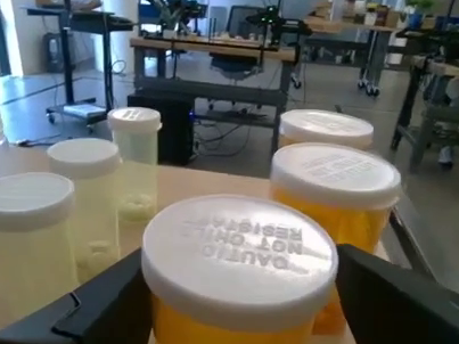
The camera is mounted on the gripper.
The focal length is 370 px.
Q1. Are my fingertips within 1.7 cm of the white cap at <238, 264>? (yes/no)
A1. No.

